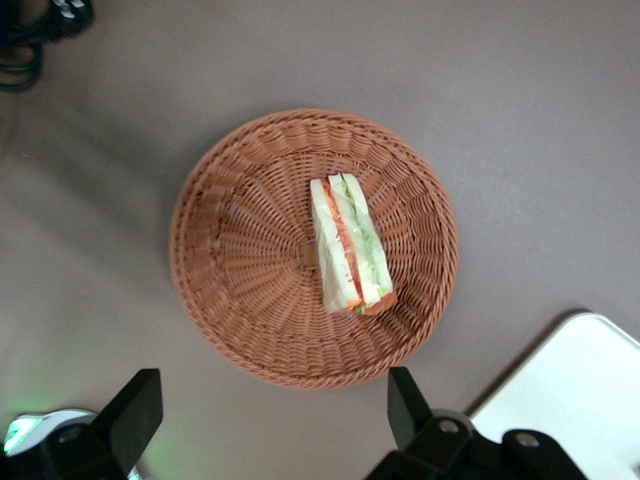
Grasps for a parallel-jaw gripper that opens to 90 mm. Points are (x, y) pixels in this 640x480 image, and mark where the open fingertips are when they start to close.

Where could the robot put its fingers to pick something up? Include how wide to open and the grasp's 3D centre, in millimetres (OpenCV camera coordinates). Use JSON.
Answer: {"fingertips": [[312, 268], [404, 265]], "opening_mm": 81, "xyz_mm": [32, 20, 344]}

